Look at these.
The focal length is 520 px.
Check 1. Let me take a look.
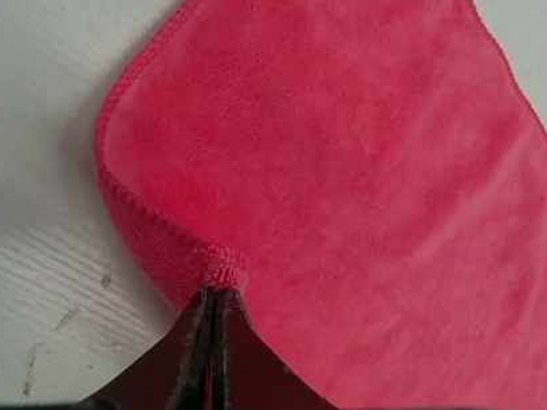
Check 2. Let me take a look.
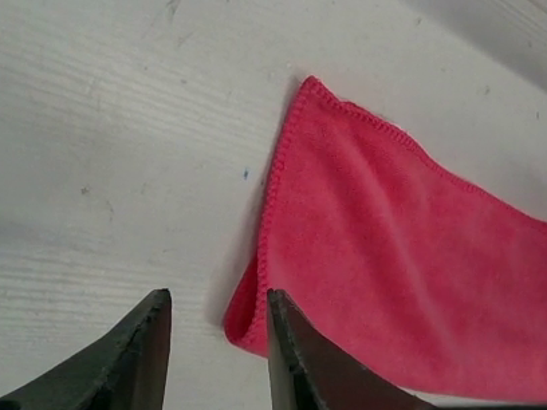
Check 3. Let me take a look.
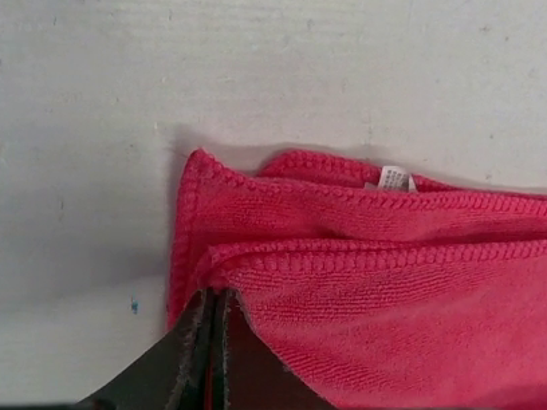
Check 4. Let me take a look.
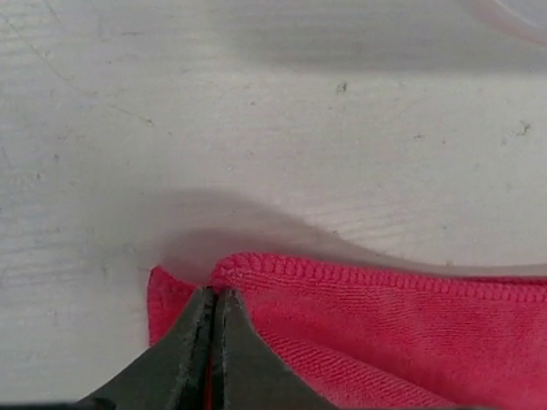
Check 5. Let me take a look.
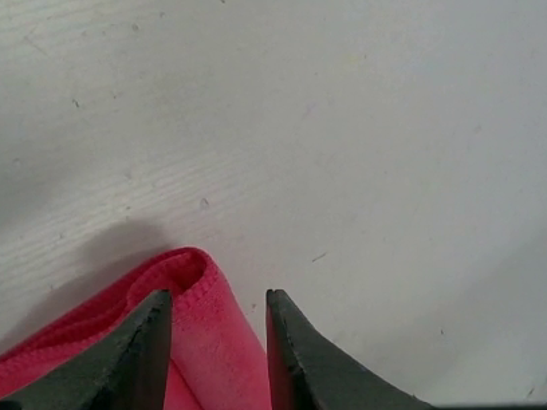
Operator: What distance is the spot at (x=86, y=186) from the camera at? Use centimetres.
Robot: 22 cm
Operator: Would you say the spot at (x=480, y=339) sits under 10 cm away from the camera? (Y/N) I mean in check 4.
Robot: N
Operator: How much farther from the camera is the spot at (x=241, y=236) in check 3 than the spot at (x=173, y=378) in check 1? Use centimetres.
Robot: 8 cm
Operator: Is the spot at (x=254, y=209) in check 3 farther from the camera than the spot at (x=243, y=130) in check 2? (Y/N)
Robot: N
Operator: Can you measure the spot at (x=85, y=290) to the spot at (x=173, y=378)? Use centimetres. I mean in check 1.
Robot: 14 cm
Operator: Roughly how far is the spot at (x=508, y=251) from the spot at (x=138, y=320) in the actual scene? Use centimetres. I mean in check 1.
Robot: 24 cm
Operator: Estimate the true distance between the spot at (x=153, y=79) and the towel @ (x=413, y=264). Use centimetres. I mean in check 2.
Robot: 19 cm
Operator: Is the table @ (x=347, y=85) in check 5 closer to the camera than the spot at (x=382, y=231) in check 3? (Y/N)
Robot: N
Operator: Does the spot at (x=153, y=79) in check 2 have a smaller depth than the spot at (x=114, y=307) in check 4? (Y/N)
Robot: N
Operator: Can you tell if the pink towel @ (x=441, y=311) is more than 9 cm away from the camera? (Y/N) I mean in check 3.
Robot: Y
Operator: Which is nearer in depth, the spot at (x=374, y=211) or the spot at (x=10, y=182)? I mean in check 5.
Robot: The spot at (x=10, y=182)
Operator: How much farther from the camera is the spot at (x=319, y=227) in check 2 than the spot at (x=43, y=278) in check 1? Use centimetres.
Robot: 8 cm
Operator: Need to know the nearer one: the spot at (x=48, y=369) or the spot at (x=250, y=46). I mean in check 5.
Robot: The spot at (x=48, y=369)
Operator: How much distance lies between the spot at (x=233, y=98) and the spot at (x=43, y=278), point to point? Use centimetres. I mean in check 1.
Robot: 11 cm
